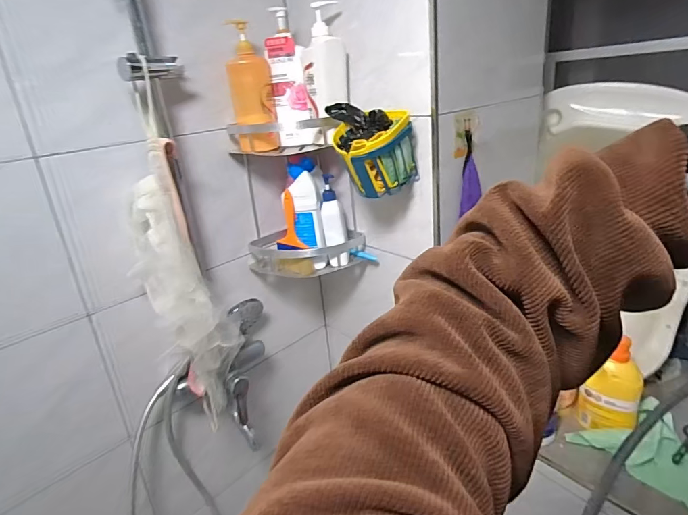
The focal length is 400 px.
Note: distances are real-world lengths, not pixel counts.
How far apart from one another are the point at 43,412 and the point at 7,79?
58.5 centimetres

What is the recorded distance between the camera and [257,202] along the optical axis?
38.72 inches

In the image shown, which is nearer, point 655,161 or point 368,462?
point 368,462

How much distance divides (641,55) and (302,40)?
3.911 feet

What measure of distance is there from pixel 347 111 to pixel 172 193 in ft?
1.202

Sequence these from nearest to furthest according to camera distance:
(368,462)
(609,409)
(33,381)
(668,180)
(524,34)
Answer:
(368,462) → (668,180) → (33,381) → (524,34) → (609,409)

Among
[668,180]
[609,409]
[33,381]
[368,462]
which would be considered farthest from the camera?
[609,409]

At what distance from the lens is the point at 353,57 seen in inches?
31.88

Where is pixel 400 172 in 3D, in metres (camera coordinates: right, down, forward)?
(0.105, -0.160, 0.736)

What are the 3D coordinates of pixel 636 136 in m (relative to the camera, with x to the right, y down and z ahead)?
(0.174, -0.072, 0.234)

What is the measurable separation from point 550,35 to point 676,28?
0.401m

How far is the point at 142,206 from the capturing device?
0.715 metres

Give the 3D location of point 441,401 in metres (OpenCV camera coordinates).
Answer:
(0.048, 0.070, 0.206)

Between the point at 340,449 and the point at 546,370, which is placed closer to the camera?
the point at 340,449

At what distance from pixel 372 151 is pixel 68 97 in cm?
58.0

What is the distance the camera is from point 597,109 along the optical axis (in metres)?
1.050

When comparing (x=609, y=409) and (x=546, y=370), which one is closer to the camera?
(x=546, y=370)

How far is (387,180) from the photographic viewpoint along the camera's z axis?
73.6 cm

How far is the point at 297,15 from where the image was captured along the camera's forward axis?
35.53 inches

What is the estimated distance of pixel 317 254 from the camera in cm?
93.9

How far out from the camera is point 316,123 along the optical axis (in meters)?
0.803

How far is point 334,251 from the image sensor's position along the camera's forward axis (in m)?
0.962

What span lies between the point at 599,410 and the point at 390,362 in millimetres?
1121
